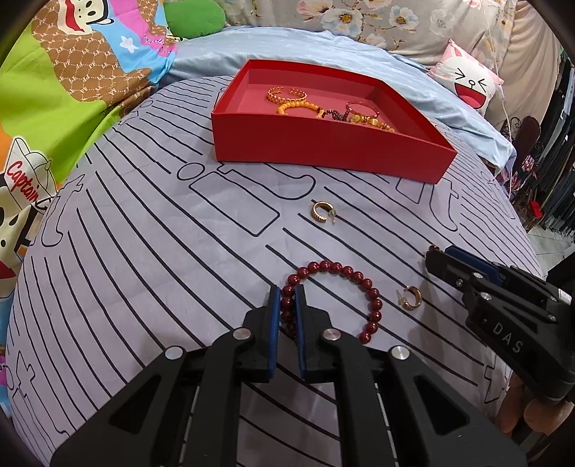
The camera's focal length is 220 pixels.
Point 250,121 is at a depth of 15cm.
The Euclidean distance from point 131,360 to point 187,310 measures 5cm.
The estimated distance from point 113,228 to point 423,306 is 24cm.
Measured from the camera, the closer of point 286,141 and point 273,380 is point 273,380.
